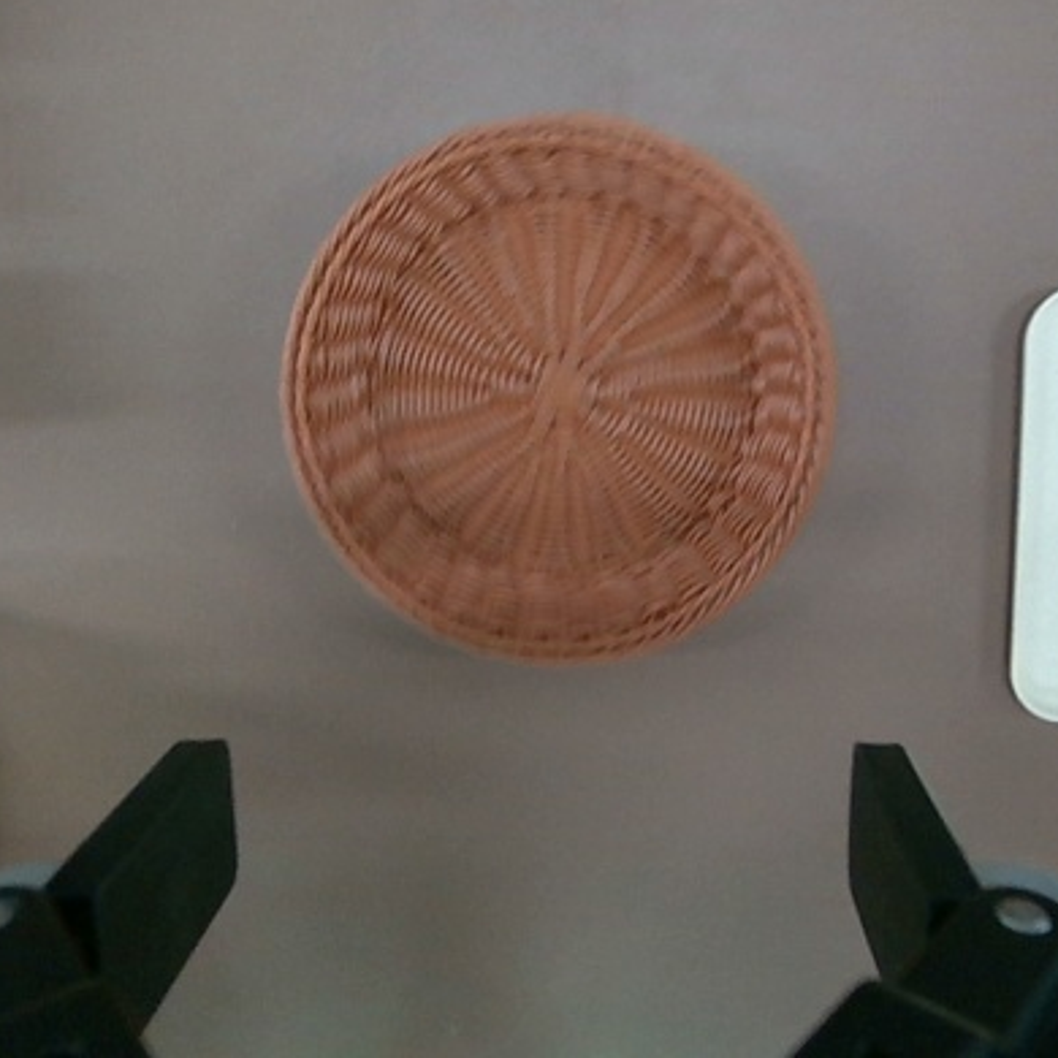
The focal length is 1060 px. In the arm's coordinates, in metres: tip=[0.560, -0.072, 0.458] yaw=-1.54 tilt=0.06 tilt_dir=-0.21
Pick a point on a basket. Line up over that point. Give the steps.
Basket: pixel (557, 383)
Spot straight below the gripper: (592, 428)
Offset right in the picture ≈ -0.019 m
Offset up in the picture ≈ 0.026 m
Picture right, in the arm's axes = (cos(yaw), sin(yaw)) = (cos(-1.54), sin(-1.54)) = (0.031, -1.000)
Picture up, in the arm's axes = (-sin(yaw), cos(yaw)) = (1.000, 0.031)
Move = offset right * picture right + offset up * picture up = -0.019 * (0.031, -1.000) + 0.026 * (1.000, 0.031) = (0.025, 0.020) m
Target = tip + move = (0.560, -0.072) + (0.025, 0.020) = (0.585, -0.052) m
Length of the move = sqrt(0.025^2 + 0.020^2) = 0.032 m
Lined up before moving (within 0.02 m)? 0.032 >= 0.02, so no
